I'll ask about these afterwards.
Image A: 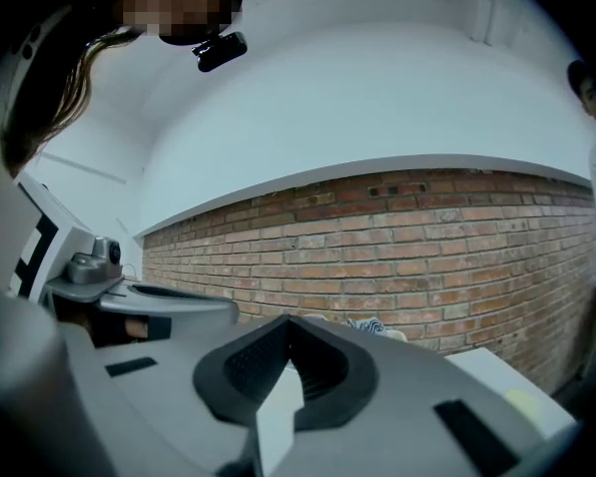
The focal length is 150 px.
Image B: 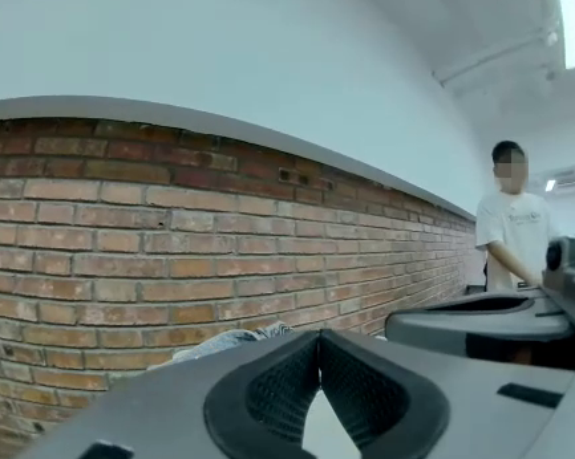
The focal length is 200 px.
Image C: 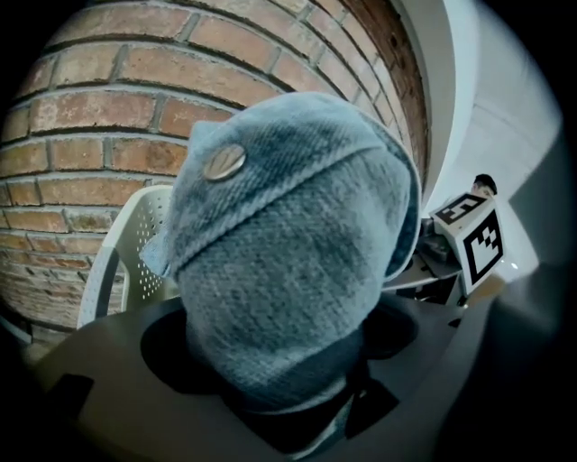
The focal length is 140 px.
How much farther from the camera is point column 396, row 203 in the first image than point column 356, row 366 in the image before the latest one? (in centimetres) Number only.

42.2

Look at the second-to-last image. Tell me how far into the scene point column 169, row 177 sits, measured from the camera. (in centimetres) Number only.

48.1

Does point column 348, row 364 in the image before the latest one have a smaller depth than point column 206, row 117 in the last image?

yes

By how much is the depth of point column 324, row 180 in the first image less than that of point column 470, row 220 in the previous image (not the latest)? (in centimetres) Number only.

107.3

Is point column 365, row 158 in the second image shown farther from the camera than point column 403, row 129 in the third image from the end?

yes

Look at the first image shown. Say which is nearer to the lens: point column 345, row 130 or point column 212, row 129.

point column 345, row 130

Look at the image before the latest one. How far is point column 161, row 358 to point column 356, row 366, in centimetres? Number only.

55.7

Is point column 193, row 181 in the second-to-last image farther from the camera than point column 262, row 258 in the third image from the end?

no

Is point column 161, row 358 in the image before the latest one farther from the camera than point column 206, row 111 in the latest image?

yes

